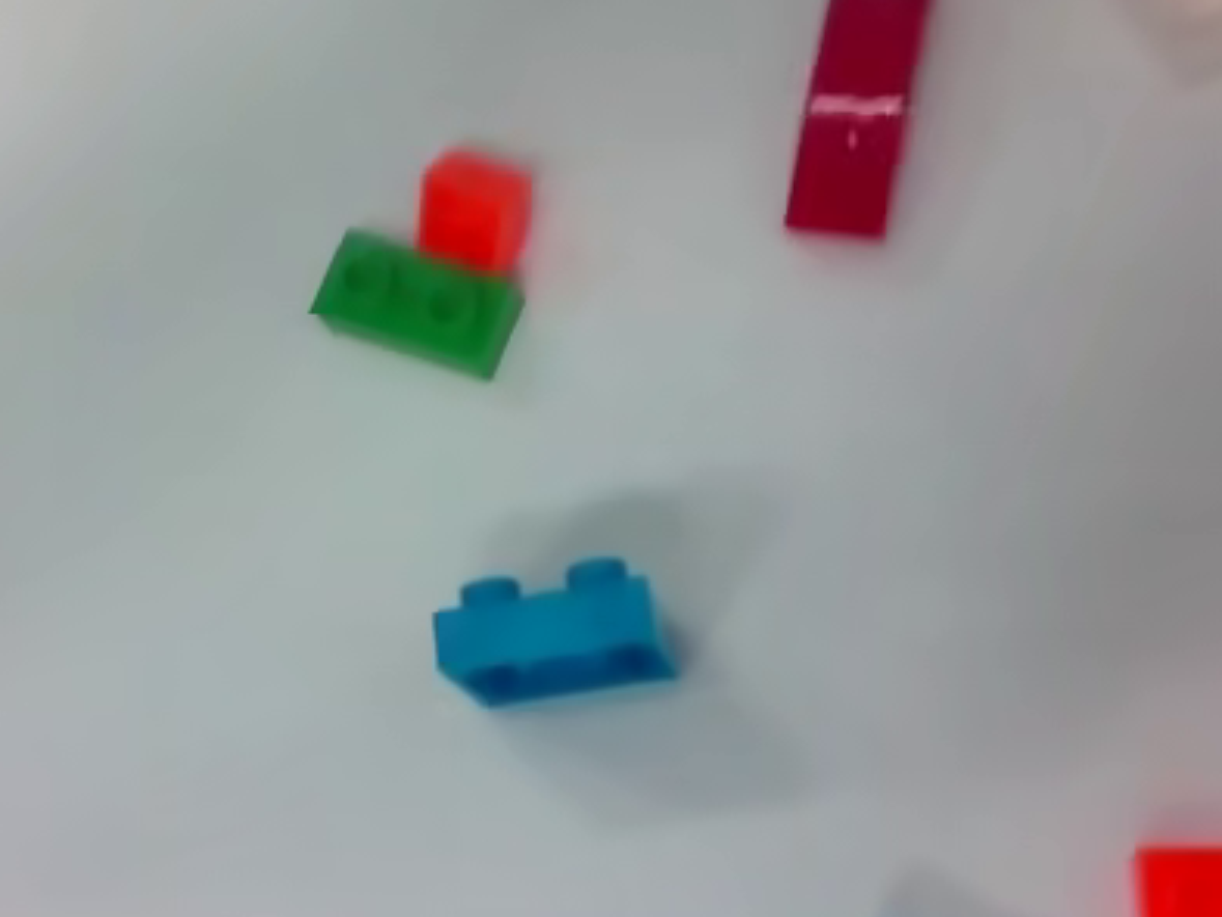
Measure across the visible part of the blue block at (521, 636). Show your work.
Actual size ~ 3.2 cm
Endpoints: (438, 650), (656, 615)
Apparent size = sqrt((656 - 438)**2 + (650 - 615)**2) = 221 px
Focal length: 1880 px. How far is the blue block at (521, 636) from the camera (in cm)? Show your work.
Distance = focal length * actual size / apparent size = 1880 * 3.2 / 221 = 27.2 cm
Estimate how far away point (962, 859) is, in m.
0.28
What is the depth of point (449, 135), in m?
0.33
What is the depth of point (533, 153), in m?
0.33
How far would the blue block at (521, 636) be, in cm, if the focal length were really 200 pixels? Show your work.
Distance = focal length * actual size / apparent size = 200 * 3.2 / 221 = 2.9 cm
